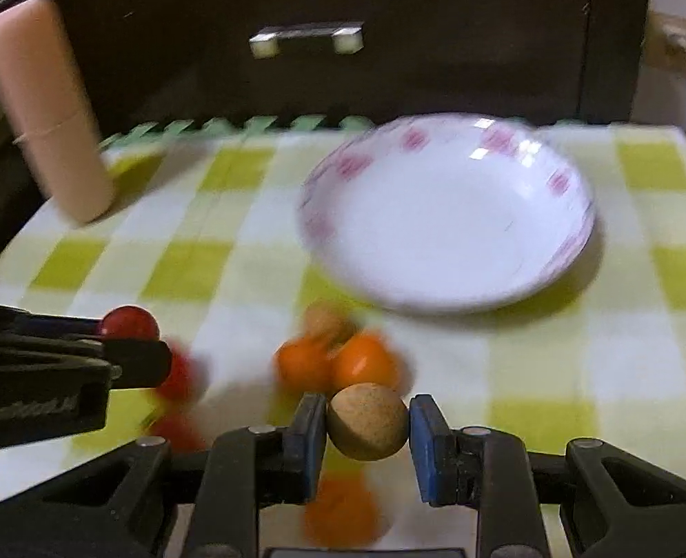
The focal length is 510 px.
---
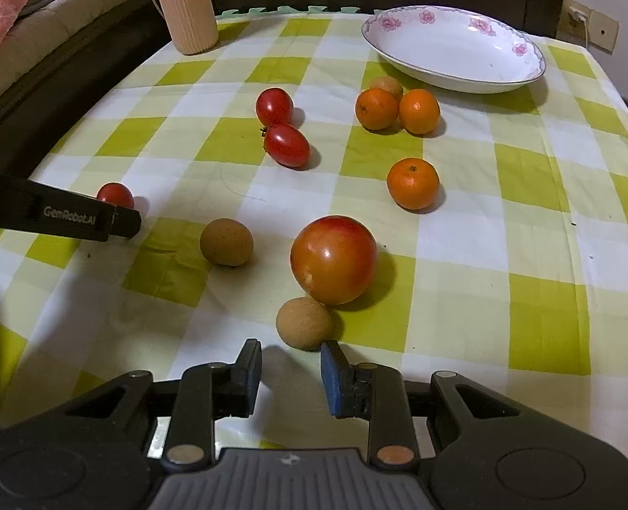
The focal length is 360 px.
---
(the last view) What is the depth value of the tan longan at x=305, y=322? Looks like 162 millimeters.
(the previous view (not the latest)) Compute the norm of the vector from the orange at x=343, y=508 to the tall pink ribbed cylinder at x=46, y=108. I'd say 337 millimeters.
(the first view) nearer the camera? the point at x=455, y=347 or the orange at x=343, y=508 Looks like the orange at x=343, y=508.
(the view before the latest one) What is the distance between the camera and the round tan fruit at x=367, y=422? The round tan fruit at x=367, y=422 sits about 135 millimeters away.
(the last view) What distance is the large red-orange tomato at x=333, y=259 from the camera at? It's 161 millimeters away.
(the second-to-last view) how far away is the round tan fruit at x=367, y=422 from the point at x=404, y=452 Just about 114 millimeters.
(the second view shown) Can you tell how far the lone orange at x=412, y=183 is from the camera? That's 203 millimeters.
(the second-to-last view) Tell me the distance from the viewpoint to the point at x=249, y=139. Roughly 453 millimeters from the viewpoint.
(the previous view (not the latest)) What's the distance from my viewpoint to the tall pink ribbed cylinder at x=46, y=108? Around 322 millimeters.
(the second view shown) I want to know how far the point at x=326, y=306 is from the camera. 185 millimeters from the camera.
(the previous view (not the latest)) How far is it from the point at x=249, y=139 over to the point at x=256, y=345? Around 233 millimeters, point to point.
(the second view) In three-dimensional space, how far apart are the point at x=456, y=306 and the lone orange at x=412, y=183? They're about 75 millimeters apart.
